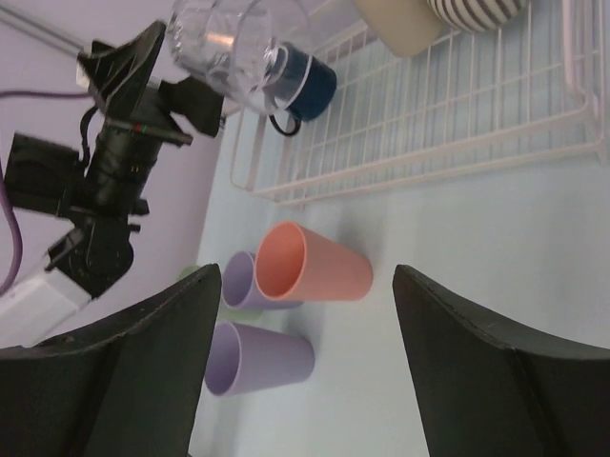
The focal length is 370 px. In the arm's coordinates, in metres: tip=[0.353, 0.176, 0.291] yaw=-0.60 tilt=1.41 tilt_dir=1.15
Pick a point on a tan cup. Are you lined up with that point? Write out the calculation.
Tan cup: pixel (396, 23)
Going straight down, the gripper lands at: (538, 340)
Error right in the picture ≈ -0.025 m
Error up in the picture ≈ 0.326 m
Picture right, in the arm's axes = (cos(yaw), sin(yaw)) = (cos(-0.60), sin(-0.60)) = (0.825, -0.565)
Picture up, in the arm's axes = (-sin(yaw), cos(yaw)) = (0.565, 0.825)
Move = error right · picture right + error up · picture up = -0.025 · (0.825, -0.565) + 0.326 · (0.565, 0.825) = (0.164, 0.283) m
New position = tip + move = (0.353, 0.176) + (0.164, 0.283) = (0.517, 0.459) m
Length of the move = √(0.164² + 0.283²) = 0.327 m
Lined up (within 0.02 m)? 0.327 ≥ 0.02, so no
